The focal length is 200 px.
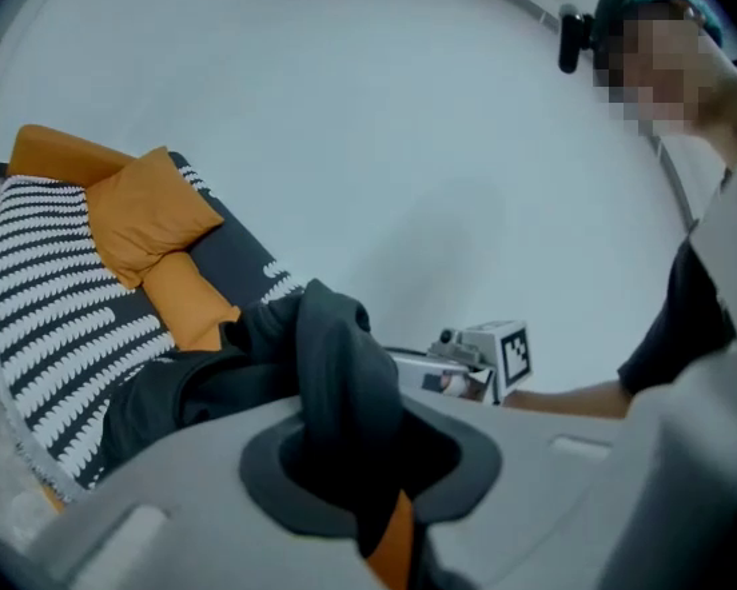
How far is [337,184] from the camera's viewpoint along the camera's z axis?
0.557 meters

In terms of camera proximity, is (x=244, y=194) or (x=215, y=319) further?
(x=244, y=194)

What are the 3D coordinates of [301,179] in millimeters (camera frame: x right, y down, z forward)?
(-207, -361, 554)

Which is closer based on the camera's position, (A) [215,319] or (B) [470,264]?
(A) [215,319]

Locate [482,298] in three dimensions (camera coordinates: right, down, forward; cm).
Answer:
(36.0, 1.2, 59.8)

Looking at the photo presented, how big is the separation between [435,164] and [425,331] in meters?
0.522

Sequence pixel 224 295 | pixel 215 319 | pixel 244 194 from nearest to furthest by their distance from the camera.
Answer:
pixel 215 319 → pixel 224 295 → pixel 244 194

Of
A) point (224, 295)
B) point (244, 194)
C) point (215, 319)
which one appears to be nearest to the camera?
point (215, 319)

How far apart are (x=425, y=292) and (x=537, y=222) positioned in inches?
19.12

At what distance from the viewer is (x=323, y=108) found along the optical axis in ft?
1.711

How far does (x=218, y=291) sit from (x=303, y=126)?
0.601 meters

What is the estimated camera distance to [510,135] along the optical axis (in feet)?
1.747

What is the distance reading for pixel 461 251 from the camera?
0.581 m

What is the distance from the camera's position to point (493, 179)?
55.4 cm

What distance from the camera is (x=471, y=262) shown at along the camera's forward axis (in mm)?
585

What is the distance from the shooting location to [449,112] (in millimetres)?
526

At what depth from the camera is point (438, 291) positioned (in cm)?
59.5

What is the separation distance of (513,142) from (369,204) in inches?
23.56

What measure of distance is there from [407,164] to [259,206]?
48.7cm

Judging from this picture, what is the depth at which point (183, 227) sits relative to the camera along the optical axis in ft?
1.386

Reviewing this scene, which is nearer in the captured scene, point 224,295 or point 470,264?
point 224,295

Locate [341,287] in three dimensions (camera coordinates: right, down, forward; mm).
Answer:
(-80, -22, 590)

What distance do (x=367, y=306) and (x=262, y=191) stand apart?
0.503 meters
